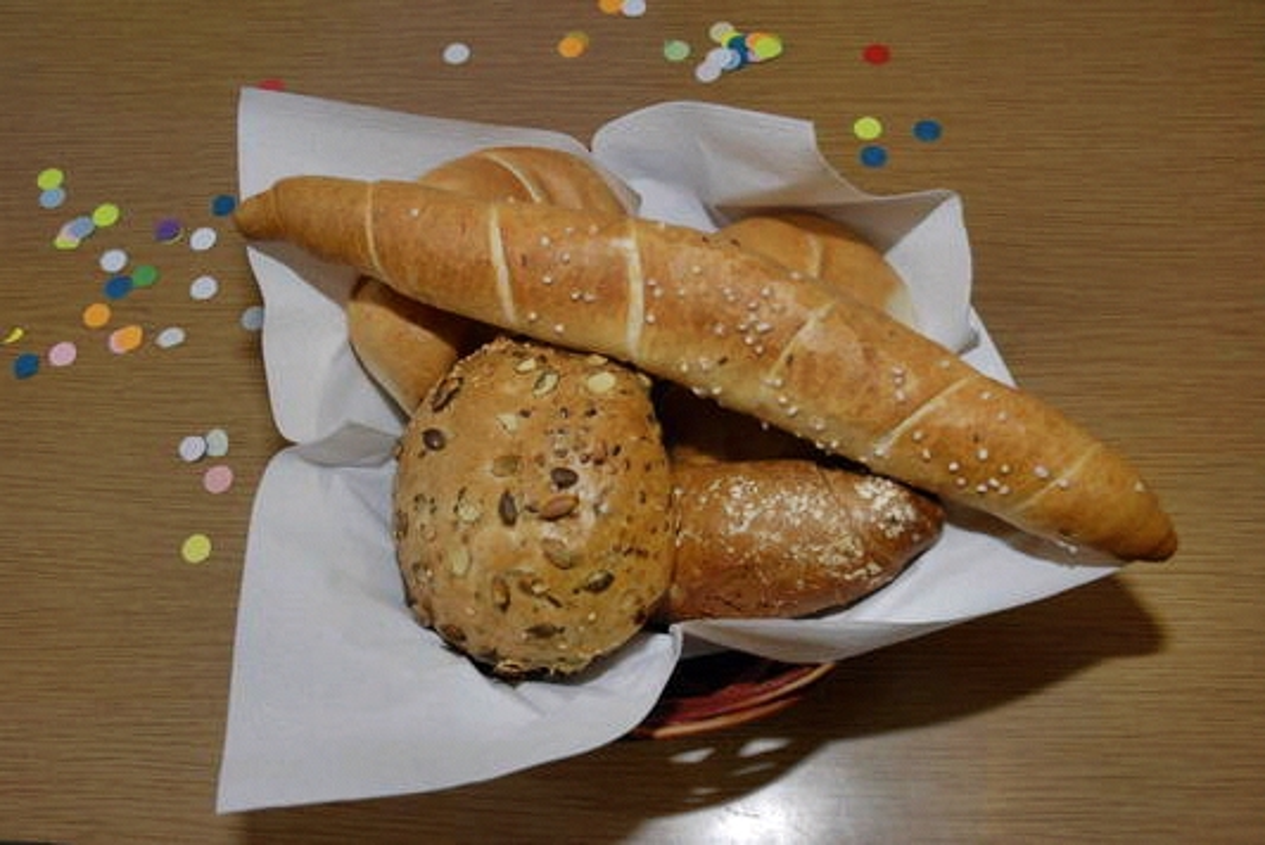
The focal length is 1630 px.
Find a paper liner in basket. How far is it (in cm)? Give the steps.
Pixel: (340, 468)
Opposite edges: (233, 668), (945, 191)
Span in pixels = sqrt((945 - 233)**2 + (668 - 191)**2) = 857 px
Real span ~ 26.8 cm
Depth = focal length * real span / span in pixels = 1630 * 26.8 / 857 = 51.0 cm
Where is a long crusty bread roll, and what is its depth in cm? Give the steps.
Pixel: (734, 347)
Opposite edges: (278, 183), (1175, 539)
Span in pixels = sqrt((1175 - 278)**2 + (539 - 183)**2) = 965 px
Real span ~ 28.9 cm
Depth = focal length * real span / span in pixels = 1630 * 28.9 / 965 = 48.8 cm
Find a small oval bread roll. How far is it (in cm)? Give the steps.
Pixel: (535, 509)
Opposite edges: (535, 345), (535, 672)
Span in pixels = 672 - 345 = 327 px
Real span ~ 9.7 cm
Depth = focal length * real span / span in pixels = 1630 * 9.7 / 327 = 48.4 cm
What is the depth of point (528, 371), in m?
0.501
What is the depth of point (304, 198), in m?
0.520
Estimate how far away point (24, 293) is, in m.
0.627
